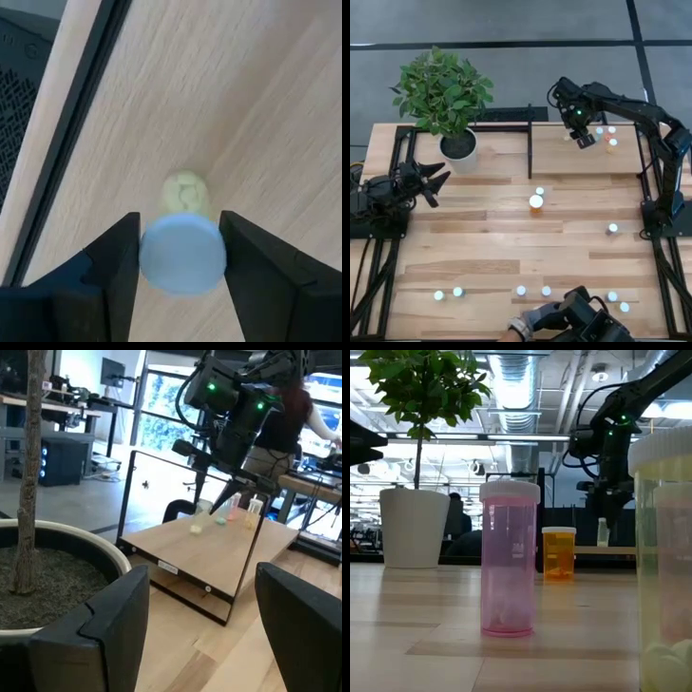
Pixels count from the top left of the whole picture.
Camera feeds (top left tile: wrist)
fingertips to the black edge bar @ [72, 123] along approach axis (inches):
2.0
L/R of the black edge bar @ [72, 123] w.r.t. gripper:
left
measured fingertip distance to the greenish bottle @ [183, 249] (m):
0.018
